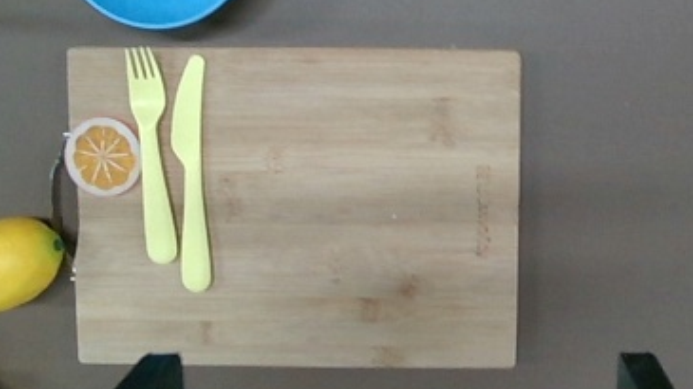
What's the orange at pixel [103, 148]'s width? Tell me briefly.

About 5.3 cm.

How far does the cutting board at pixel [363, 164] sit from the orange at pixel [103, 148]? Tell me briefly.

Estimated: 18.9 cm.

